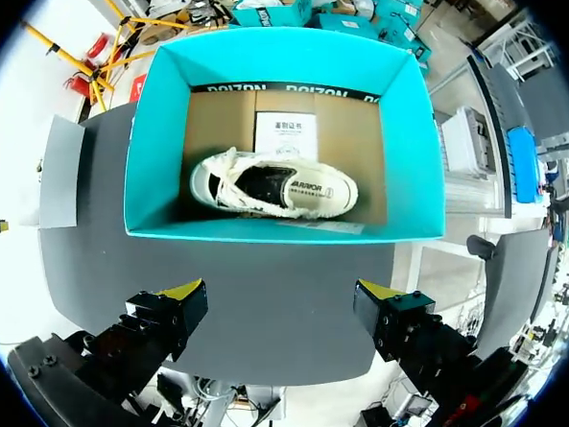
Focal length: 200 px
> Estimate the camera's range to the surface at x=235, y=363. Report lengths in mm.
351 millimetres
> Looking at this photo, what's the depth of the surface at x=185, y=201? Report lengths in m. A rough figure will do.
0.34 metres
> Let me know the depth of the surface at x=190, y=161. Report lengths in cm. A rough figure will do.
34 centimetres
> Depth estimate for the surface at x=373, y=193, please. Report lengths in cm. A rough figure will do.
35 centimetres
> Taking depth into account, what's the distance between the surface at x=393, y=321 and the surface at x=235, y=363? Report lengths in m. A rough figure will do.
0.43 metres
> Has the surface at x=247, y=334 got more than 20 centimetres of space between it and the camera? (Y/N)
Y
